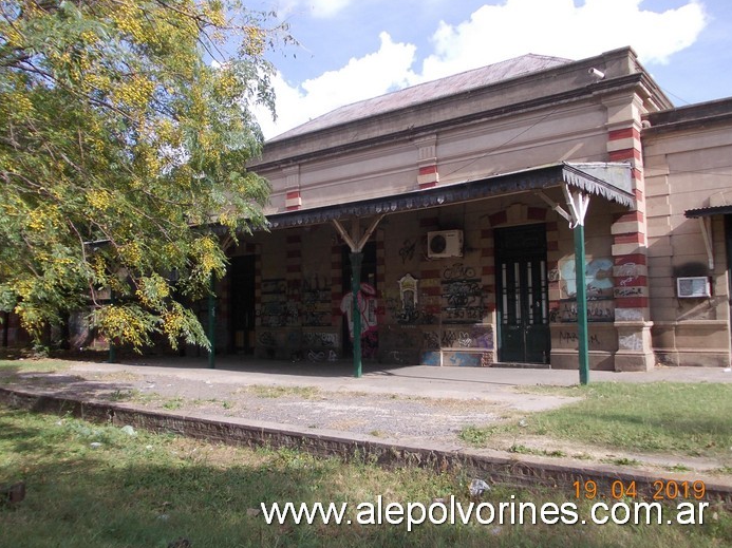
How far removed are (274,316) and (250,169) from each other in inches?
188

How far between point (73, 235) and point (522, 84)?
10456mm

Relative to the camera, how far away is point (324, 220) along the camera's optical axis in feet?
39.4

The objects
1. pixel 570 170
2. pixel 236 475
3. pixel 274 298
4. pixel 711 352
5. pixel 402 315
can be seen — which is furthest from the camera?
pixel 274 298

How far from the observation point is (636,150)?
11.5 meters

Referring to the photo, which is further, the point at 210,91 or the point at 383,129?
the point at 383,129

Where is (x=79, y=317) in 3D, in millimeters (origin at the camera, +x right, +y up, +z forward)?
(-9552, -1447, 19198)

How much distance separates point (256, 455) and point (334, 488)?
63.2 inches

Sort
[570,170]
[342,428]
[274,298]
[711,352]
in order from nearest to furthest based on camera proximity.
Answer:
[342,428] < [570,170] < [711,352] < [274,298]

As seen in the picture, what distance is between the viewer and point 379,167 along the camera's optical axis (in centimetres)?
1547

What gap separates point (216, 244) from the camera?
7.48 m

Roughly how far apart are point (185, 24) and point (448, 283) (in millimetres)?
8737

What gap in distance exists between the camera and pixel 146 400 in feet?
29.4

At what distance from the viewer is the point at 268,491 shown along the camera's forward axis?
4.80 metres

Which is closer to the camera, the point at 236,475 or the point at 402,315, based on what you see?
the point at 236,475

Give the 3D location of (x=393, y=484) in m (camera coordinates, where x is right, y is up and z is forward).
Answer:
(0.23, -1.77, 4.84)

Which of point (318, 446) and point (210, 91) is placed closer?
point (318, 446)

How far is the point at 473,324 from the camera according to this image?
13391 mm

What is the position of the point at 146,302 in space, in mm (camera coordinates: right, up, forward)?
(-2378, -309, 6225)

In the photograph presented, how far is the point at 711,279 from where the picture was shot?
10984 mm

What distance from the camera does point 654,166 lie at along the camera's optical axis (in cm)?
1174

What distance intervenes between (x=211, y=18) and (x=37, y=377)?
9.04 metres

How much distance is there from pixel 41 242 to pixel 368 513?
12.4 feet
